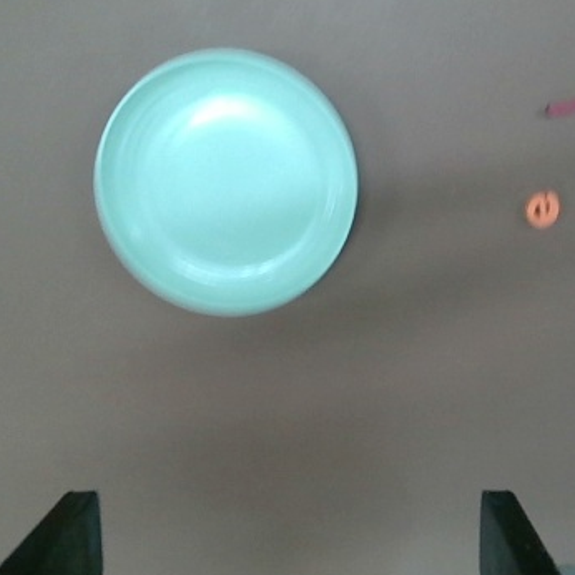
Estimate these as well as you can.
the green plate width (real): 7.8 inches.
